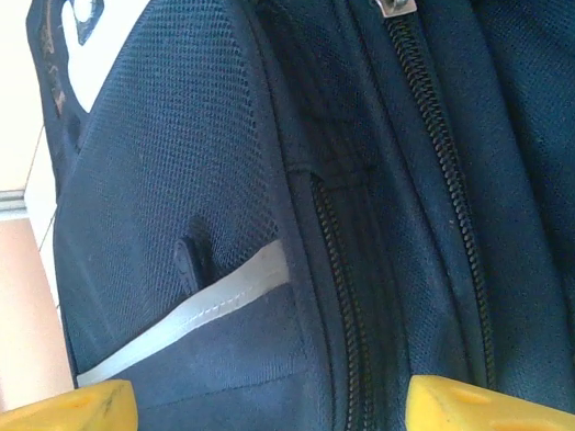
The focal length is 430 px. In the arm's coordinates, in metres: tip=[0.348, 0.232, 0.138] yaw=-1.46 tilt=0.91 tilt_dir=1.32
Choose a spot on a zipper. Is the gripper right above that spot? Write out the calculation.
Zipper: pixel (360, 394)
Where the gripper would land: (313, 380)
Error right in the picture ≈ 0.008 m
Error up in the picture ≈ -0.003 m
Picture right, in the arm's axes = (cos(yaw), sin(yaw)) = (cos(-1.46), sin(-1.46)) = (0.111, -0.994)
Picture up, in the arm's axes = (-sin(yaw), cos(yaw)) = (0.994, 0.111)
Move = error right * picture right + error up * picture up = 0.008 * (0.111, -0.994) + (-0.003) * (0.994, 0.111) = (-0.002, -0.008) m
Target = tip + move = (0.348, 0.232) + (-0.002, -0.008) = (0.346, 0.224) m
Distance to move = sqrt((-0.002)^2 + (-0.008)^2) = 0.008 m
Lined up (within 0.02 m)? 0.008 < 0.02, so yes
